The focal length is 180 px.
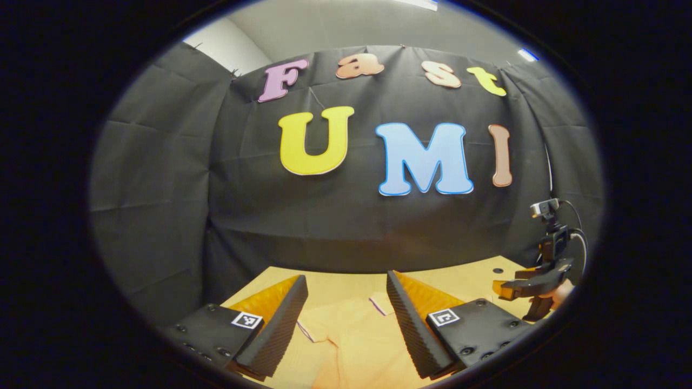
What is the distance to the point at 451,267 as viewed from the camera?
0.625 m

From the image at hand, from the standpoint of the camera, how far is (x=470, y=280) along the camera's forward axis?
1.569ft

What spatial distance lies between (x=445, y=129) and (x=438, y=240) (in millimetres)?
534

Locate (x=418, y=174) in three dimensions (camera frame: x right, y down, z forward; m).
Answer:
(0.281, -0.115, 0.619)

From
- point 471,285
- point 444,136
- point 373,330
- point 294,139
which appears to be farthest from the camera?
point 294,139

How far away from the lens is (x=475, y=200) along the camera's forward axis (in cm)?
59.9

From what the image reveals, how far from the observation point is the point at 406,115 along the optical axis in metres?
0.627

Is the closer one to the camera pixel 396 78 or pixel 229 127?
pixel 396 78

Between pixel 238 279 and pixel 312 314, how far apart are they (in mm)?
669

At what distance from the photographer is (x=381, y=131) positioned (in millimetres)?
639

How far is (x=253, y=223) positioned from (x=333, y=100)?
2.504 ft

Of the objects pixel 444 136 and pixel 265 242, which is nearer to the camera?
pixel 444 136

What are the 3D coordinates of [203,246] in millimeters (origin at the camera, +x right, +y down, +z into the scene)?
(-836, 304, 725)

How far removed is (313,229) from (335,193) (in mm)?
193

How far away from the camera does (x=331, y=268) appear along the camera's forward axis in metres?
0.692

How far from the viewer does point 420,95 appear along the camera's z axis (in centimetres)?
60.4

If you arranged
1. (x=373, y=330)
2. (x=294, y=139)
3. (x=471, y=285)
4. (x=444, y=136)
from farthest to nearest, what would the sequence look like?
1. (x=294, y=139)
2. (x=444, y=136)
3. (x=471, y=285)
4. (x=373, y=330)

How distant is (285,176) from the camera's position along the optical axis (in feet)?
2.305

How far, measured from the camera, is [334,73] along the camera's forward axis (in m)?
0.682

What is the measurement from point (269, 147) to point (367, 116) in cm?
47.4

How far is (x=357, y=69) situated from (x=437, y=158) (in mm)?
683

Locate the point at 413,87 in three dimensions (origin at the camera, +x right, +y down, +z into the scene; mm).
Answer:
(322, -607, 608)

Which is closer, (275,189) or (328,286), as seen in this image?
(328,286)
